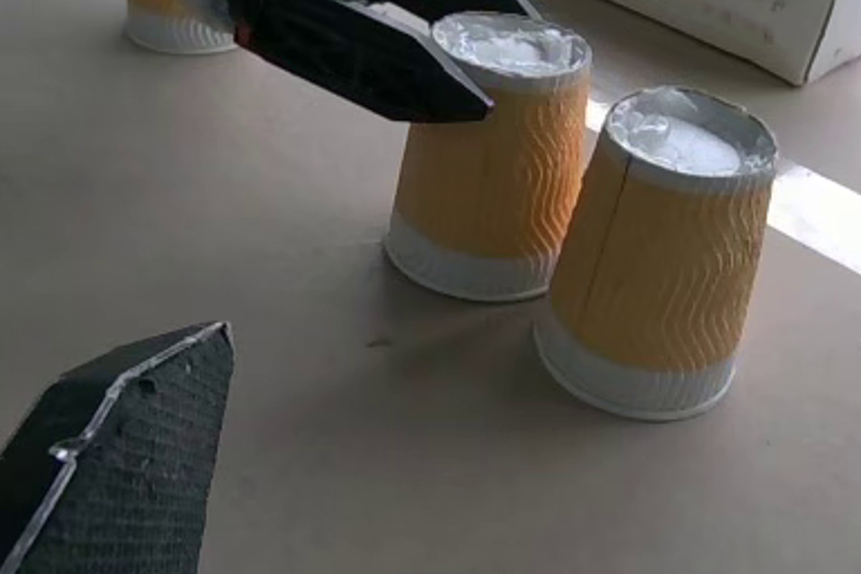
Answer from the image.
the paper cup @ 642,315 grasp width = 5.6 centimetres.
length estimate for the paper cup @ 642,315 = 10.1 centimetres.
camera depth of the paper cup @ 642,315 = 26.0 centimetres.
